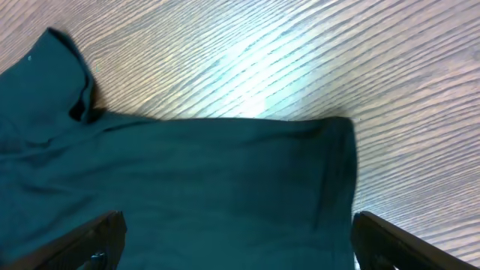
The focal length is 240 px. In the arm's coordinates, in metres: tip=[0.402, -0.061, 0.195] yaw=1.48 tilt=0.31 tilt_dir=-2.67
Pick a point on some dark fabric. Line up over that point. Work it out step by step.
Dark fabric: at (230, 188)
Where the gripper would land: (267, 136)
Error right in the image ≈ -0.045 m
Error up in the image ≈ -0.068 m
Image right, in the arm's axes = (cos(yaw), sin(yaw)) = (cos(1.48), sin(1.48)) = (0.091, 0.996)
Image up, in the arm's axes = (-sin(yaw), cos(yaw)) = (-0.996, 0.091)
Move = error right × image right + error up × image up = -0.045 × (0.091, 0.996) + (-0.068) × (-0.996, 0.091) = (0.064, -0.051) m
New position = tip + move = (0.402, -0.061) + (0.064, -0.051) = (0.466, -0.112) m
Distance to move = √(0.064² + (-0.051)²) = 0.082 m
Lined up to begin with (within 0.02 m)? 0.082 ≥ 0.02, so no
